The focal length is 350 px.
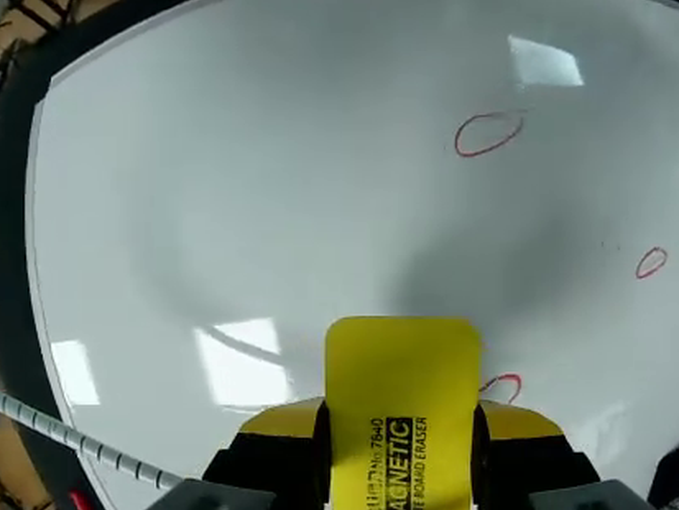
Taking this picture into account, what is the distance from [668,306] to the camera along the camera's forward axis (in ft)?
0.548

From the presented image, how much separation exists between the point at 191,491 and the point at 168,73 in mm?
248

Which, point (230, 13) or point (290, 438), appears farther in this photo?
point (230, 13)

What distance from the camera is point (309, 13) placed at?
19.3 cm

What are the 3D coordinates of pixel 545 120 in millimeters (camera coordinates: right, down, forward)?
(126, -86, 178)

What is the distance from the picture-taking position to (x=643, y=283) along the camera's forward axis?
6.69 inches

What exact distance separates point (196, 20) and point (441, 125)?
20.0 centimetres

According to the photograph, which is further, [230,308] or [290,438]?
[230,308]

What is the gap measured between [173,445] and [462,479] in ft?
0.677

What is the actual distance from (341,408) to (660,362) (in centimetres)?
25.1

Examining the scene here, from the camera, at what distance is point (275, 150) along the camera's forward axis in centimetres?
19.4

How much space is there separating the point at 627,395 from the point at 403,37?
29.6 centimetres

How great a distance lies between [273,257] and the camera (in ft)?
0.634

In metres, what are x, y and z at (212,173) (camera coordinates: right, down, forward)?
(-0.078, -0.048, 0.198)

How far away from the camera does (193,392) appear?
19.8cm

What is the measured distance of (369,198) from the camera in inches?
7.42

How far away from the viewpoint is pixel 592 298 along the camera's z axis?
0.175 meters

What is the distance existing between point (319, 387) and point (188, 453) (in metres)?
0.116

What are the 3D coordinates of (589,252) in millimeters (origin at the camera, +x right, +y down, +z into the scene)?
(154, -2, 175)

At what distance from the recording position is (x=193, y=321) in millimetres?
198
